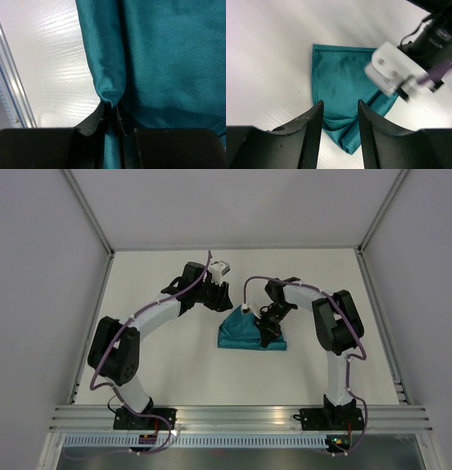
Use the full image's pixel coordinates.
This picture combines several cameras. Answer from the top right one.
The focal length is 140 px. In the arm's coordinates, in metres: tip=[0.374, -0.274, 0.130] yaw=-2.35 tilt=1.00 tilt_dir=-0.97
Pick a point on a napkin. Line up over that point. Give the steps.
Napkin: at (339, 80)
Where the gripper would land: (322, 100)
Offset right in the picture ≈ 0.033 m
Offset up in the picture ≈ 0.038 m
Picture right, in the arm's axes = (cos(yaw), sin(yaw)) = (cos(-2.35), sin(-2.35)) = (-0.703, -0.711)
Picture up, in the arm's axes = (-sin(yaw), cos(yaw)) = (0.711, -0.703)
Move = offset right * picture right + offset up * picture up = 0.033 * (-0.703, -0.711) + 0.038 * (0.711, -0.703) = (0.004, -0.050) m
Target = tip + move = (0.374, -0.274) + (0.004, -0.050) = (0.378, -0.324) m
Length of the move = sqrt(0.004^2 + (-0.050)^2) = 0.050 m
Lined up already (within 0.02 m)? 0.050 >= 0.02, so no
